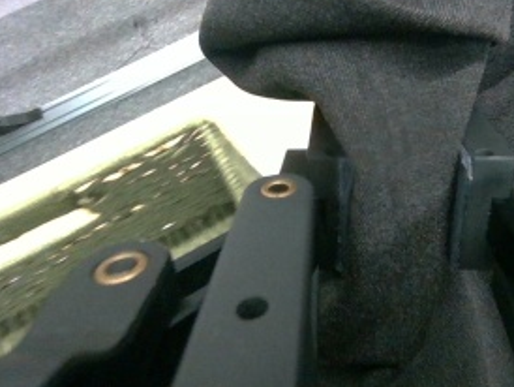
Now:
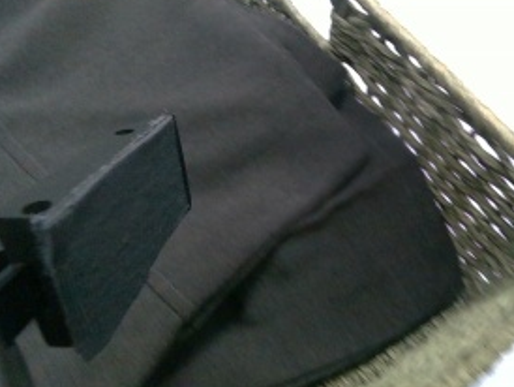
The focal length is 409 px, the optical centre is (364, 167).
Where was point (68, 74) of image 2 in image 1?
out of view
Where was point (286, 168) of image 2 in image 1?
out of view
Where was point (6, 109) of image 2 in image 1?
out of view
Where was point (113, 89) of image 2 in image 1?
out of view
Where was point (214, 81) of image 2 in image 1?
out of view
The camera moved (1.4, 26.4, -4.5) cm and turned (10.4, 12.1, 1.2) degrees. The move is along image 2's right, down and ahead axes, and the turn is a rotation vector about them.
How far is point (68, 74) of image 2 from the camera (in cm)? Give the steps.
Match in image 1: out of view, so can't triangulate
Estimated depth ≈ 19.6 cm
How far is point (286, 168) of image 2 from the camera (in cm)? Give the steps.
Match in image 1: out of view, so can't triangulate
Estimated depth ≈ 18.7 cm
